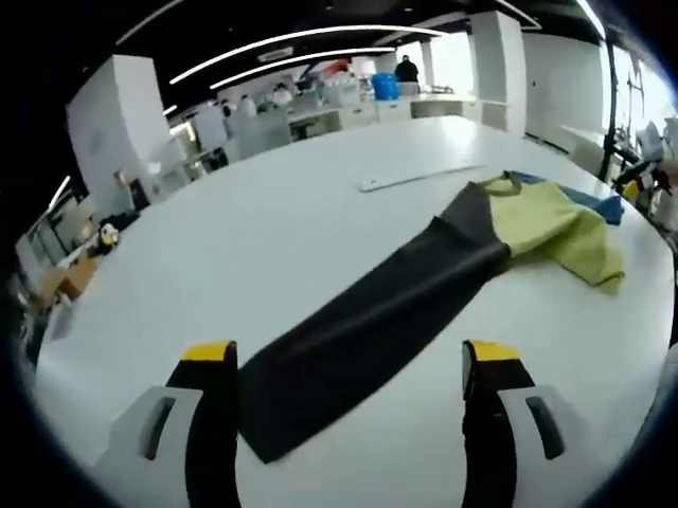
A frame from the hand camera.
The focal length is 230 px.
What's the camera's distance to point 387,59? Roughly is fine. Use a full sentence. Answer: The distance between the lens and point 387,59 is 441 cm.
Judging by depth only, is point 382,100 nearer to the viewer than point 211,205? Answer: no
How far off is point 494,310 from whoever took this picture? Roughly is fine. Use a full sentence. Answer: The distance between the lens and point 494,310 is 18 cm.
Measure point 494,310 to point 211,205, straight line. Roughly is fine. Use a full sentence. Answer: Point 494,310 and point 211,205 are 60 cm apart.
